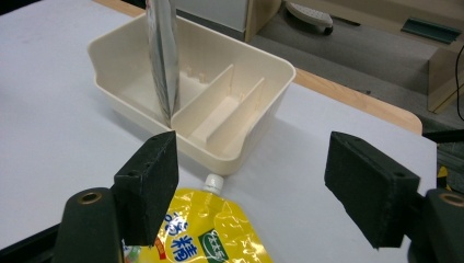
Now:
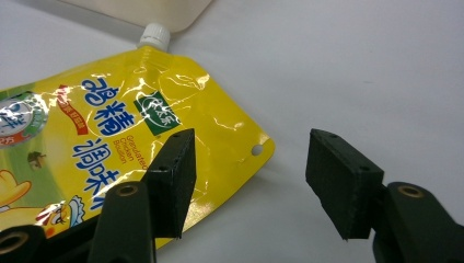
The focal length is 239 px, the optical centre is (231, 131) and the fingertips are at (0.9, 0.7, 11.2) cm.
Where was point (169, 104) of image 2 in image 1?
[220, 241]
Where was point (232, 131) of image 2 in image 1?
out of view
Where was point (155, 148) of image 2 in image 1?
out of view
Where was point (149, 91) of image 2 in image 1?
[208, 229]
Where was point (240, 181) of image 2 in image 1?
out of view
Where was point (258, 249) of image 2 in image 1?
out of view
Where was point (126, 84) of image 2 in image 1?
[193, 221]
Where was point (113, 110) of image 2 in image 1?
[184, 242]
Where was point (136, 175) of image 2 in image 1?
out of view
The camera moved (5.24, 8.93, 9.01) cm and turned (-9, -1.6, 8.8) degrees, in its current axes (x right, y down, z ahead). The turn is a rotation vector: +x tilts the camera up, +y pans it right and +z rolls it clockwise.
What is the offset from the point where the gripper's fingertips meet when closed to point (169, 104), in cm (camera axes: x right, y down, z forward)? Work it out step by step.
In image 1: (220, 241)
Lens distortion: small
With the camera's turn undone = (220, 241) rotated by (9, 1.6, -8.8) degrees = (240, 198)
Shift in y = 198 - 104 = 94 px
Pixels from centre = 198 - 131 = 67 px
Depth = (focal length * move down - pixels from centre * move ahead) / shift = (239 * 8.93 - 67 * 9.01) / 94 = (2134.27 - 603.67) / 94 = 1530.6 / 94 = 16.3 cm
Right of the camera = (x - centre x) * depth / focal length = (169 - 231) * 16.3 / 239 = -4.2 cm
Down from the camera = (y - centre y) * depth / focal length = (104 - 131) * 16.3 / 239 = -1.8 cm
Offset = (right, down, depth) - fingertips = (-4.2, -1.8, 16.3) - (0.9, 0.7, 11.2) = (-5.1, -2.5, 5.1) cm
Between the fingers? no
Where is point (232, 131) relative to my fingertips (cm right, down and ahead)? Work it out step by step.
In image 1: out of view, so can't triangulate
Depth by eye ≈ 14.2 cm
Right of the camera = (x - centre x) * depth / focal length = (232 - 231) * 14.2 / 239 = 0.1 cm
Down from the camera = (y - centre y) * depth / focal length = (131 - 131) * 14.2 / 239 = 0.0 cm
Offset = (right, down, depth) - fingertips = (0.1, 0.0, 14.2) - (0.9, 0.7, 11.2) = (-0.8, -0.7, 3.0) cm
Between the fingers? no
